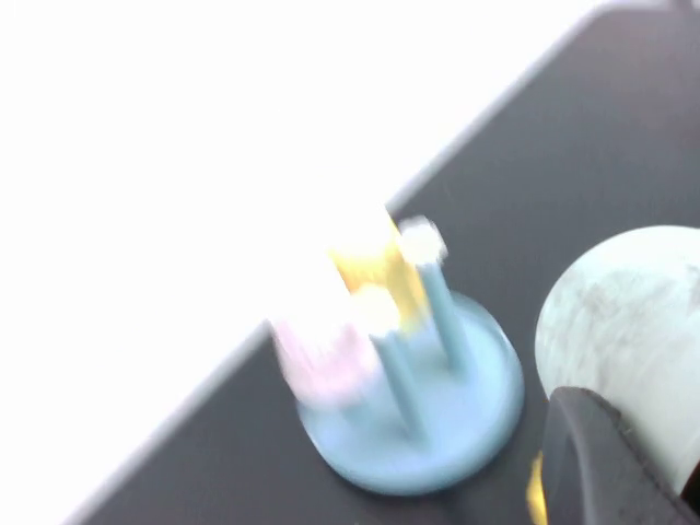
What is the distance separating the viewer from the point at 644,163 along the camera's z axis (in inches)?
27.39

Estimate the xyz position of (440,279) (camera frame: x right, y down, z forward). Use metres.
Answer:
(0.066, 0.008, 0.502)

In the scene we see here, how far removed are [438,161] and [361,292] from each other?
1.298 ft

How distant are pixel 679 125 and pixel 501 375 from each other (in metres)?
0.373

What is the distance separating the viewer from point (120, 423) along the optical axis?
2.158ft

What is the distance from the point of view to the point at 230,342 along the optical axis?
713 millimetres

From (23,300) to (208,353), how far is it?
19.8cm

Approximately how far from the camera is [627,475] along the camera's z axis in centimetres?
8.3

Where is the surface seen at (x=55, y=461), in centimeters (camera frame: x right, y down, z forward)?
(-27.5, 17.8, 62.2)

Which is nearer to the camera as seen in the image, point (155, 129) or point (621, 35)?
point (155, 129)

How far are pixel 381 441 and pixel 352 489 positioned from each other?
44mm

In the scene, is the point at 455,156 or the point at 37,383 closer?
the point at 37,383

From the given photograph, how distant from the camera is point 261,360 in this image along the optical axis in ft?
2.197

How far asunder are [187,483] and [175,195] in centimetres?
26.0

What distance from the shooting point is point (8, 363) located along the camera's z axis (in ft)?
1.855

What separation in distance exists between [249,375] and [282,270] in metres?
0.209

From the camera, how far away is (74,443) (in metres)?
0.631

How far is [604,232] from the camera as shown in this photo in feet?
2.105

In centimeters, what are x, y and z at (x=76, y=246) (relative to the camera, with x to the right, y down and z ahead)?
(-23.8, -2.0, 57.6)

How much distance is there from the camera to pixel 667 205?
641 millimetres
